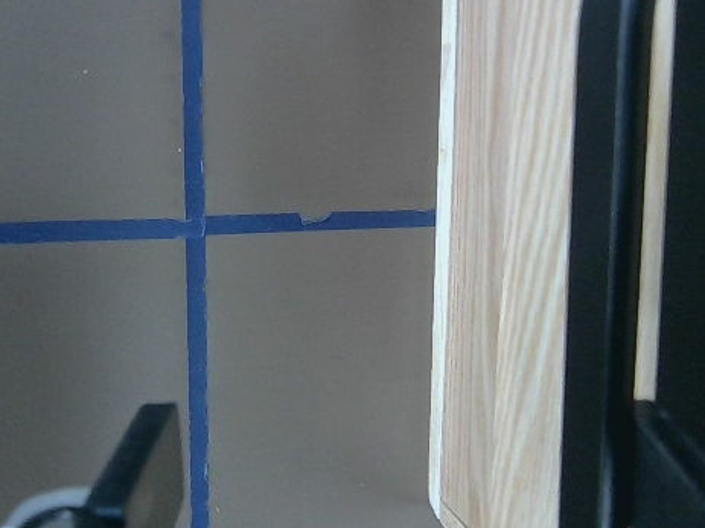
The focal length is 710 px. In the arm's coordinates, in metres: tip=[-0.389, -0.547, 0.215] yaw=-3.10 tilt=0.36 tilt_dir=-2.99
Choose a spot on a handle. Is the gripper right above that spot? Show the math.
Handle: pixel (602, 267)
Spot straight below the gripper: (225, 261)
Gap right in the image ≈ 0.028 m
Gap up in the image ≈ 0.039 m
Image right, in the arm's axes = (cos(yaw), sin(yaw)) = (cos(-3.10), sin(-3.10)) = (-0.999, -0.042)
Image up, in the arm's axes = (-sin(yaw), cos(yaw)) = (0.042, -0.999)
Move = gap right × image right + gap up × image up = 0.028 × (-0.999, -0.042) + 0.039 × (0.042, -0.999) = (-0.026, -0.040) m
Goal = tip + move = (-0.389, -0.547) + (-0.026, -0.040) = (-0.415, -0.587) m
Distance to move = √((-0.026)² + (-0.040)²) = 0.048 m
Lined up (within 0.02 m)? 0.048 ≥ 0.02, so no
